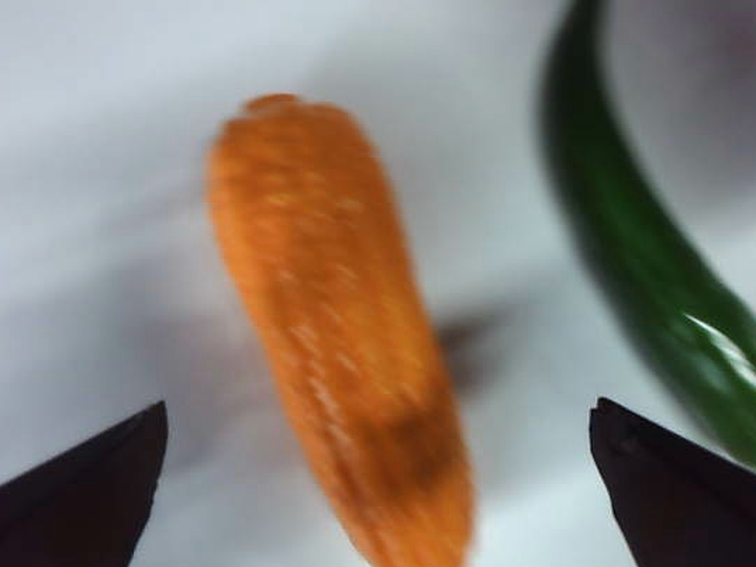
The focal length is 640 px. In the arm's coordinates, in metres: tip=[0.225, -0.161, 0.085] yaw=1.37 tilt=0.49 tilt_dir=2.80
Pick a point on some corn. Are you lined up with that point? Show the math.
Corn: pixel (344, 336)
Spot straight below the gripper: (376, 418)
Offset right in the image ≈ -0.008 m
Offset up in the image ≈ 0.019 m
Image right, in the arm's axes = (cos(yaw), sin(yaw)) = (cos(1.37), sin(1.37)) = (0.199, 0.980)
Image up, in the arm's axes = (-sin(yaw), cos(yaw)) = (-0.980, 0.199)
Move = offset right × image right + offset up × image up = -0.008 × (0.199, 0.980) + 0.019 × (-0.980, 0.199) = (-0.020, -0.004) m
Goal = tip + move = (0.225, -0.161) + (-0.020, -0.004) = (0.205, -0.165) m
Distance to move = √((-0.020)² + (-0.004)²) = 0.02040 m
Lined up (within 0.02 m)? 0.02040 ≥ 0.02, so no
